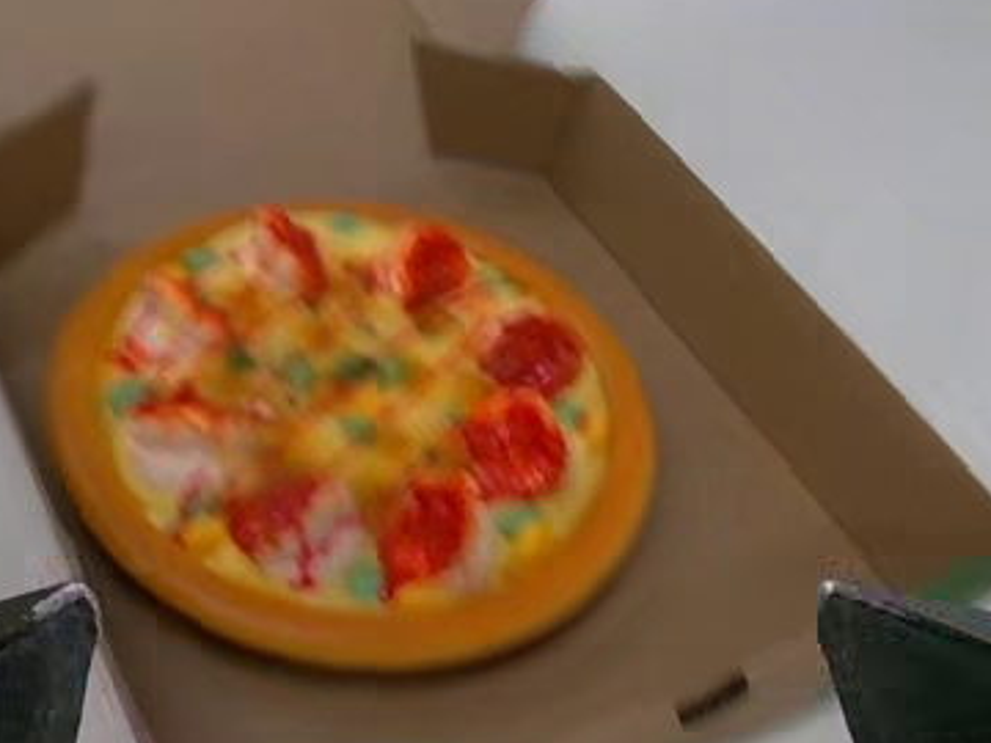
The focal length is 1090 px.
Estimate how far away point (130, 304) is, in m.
0.306
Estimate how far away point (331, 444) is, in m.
0.285
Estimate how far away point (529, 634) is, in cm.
26.6
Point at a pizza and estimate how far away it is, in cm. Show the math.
Position in the image: (342, 414)
Edges: (56, 436), (648, 436)
Span in the image = 648 - 56 = 592 px
Actual span ≈ 16.0 cm
Depth = focal length · actual span / span in the image = 1090 · 16.0 / 592 = 29.5 cm
